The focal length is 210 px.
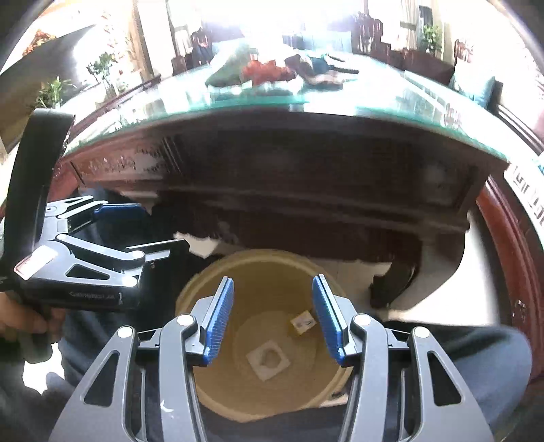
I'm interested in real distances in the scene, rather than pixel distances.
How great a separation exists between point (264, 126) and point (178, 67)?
2.29 m

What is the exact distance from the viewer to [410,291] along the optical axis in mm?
363

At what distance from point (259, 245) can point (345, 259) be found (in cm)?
15.3

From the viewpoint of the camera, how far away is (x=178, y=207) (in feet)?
1.22

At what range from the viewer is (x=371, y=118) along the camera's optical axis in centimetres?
16.6

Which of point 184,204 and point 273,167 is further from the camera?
point 184,204

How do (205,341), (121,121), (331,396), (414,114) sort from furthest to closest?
(121,121) > (331,396) > (414,114) > (205,341)

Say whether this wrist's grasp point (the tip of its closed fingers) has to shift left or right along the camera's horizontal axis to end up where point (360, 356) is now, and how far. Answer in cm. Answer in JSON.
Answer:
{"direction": "right", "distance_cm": 2.9}

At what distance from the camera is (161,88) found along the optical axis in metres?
0.45

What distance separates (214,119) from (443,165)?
28.5 cm

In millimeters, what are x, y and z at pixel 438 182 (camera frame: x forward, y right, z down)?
(207, 223, -62)

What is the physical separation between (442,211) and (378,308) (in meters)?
0.36

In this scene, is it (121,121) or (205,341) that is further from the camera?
(121,121)

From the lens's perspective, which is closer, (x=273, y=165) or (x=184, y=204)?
(x=273, y=165)

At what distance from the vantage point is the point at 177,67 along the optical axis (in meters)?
1.54

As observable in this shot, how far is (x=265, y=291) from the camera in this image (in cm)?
45.1

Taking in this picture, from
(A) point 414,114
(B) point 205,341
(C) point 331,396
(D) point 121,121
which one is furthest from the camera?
(D) point 121,121

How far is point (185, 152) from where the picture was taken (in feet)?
0.91

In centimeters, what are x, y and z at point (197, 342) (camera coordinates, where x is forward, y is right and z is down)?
(6.7, -2.8, 4.3)

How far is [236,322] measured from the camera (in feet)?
1.57

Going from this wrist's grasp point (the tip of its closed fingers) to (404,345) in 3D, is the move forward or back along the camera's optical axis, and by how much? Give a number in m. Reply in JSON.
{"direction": "back", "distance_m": 0.072}

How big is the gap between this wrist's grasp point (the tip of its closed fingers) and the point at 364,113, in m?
0.18

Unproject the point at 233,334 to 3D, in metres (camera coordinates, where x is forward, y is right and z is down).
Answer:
(0.472, -0.093, 0.267)

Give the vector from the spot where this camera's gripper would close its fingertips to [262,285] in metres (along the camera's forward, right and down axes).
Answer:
(0.298, -0.018, 0.083)

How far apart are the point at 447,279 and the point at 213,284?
0.46 meters

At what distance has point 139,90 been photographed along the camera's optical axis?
1357 mm

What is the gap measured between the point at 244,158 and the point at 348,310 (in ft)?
0.78
